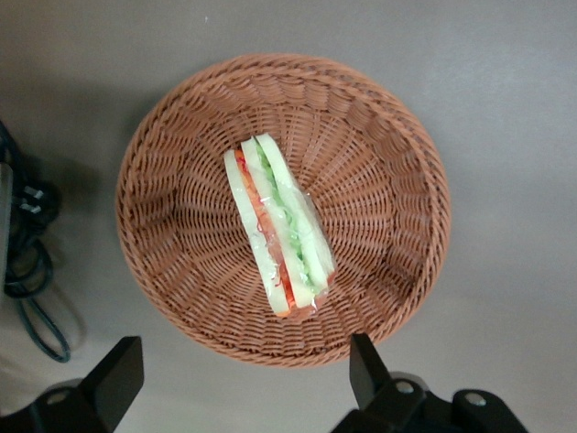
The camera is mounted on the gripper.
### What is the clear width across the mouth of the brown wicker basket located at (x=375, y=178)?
27.3 centimeters

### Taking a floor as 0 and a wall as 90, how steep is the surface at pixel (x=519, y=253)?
0 deg

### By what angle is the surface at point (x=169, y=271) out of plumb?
31 deg

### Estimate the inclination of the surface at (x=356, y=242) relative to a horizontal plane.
4 deg

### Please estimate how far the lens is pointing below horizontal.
70 deg

